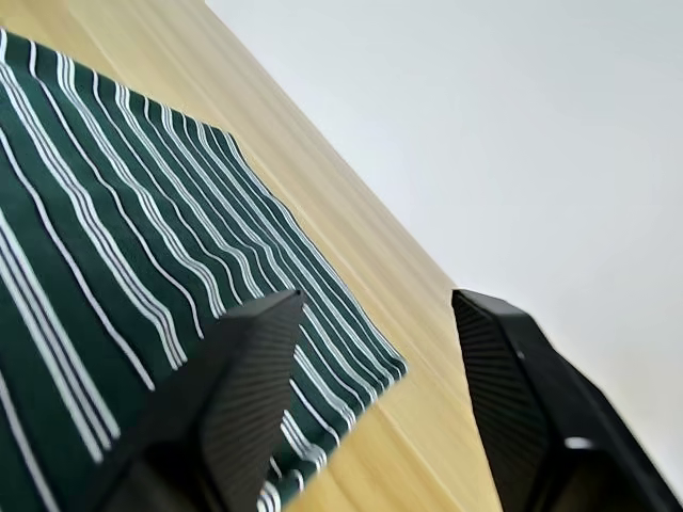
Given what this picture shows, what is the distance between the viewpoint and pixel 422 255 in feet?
1.991

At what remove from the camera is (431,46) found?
55.4 centimetres

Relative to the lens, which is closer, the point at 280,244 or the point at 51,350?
the point at 51,350

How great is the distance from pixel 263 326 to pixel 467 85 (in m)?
0.619

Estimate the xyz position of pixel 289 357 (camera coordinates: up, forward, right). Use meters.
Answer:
(-0.023, 0.092, -0.017)

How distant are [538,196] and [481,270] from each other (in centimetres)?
15.2

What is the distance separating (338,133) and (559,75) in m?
0.373

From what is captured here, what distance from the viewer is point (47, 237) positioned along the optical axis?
0.142 m

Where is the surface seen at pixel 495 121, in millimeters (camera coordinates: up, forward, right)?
(259, 545, 247)

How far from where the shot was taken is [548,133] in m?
0.525

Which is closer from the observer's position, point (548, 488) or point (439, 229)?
point (548, 488)

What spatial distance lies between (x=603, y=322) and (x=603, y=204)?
0.197 metres

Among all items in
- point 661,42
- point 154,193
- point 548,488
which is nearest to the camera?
point 548,488

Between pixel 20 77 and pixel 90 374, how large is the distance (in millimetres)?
183

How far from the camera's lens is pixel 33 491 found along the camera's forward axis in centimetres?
9.9

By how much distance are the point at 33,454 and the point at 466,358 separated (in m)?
0.142

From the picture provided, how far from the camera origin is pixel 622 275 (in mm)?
527

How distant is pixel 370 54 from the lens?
587 millimetres

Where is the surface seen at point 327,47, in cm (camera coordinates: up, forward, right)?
(42.7, 60.8, -4.0)

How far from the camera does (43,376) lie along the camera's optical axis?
0.389ft

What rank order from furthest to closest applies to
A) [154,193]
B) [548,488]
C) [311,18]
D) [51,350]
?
[311,18], [154,193], [51,350], [548,488]

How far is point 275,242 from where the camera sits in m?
0.281

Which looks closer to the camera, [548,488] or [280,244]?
[548,488]
